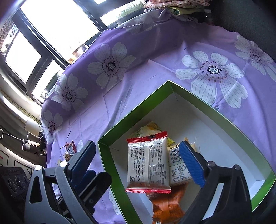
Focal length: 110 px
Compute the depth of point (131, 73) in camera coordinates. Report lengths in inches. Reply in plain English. Roughly 15.7 inches from the viewpoint.
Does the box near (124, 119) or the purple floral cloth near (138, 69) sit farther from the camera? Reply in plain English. the purple floral cloth
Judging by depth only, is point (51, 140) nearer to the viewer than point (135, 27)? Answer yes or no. no
